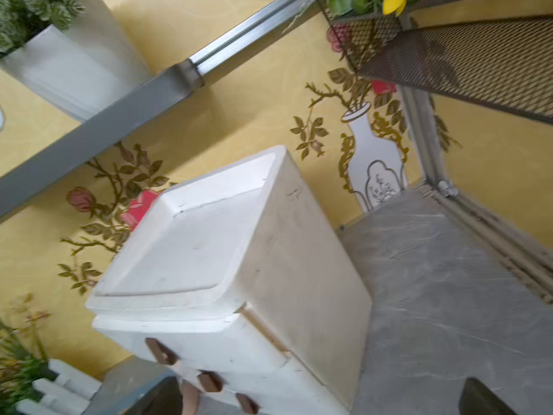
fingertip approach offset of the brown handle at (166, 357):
6.3 inches
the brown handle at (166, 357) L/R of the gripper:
left
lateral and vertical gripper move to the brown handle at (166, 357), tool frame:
left by 6.4 inches, down by 6.8 inches
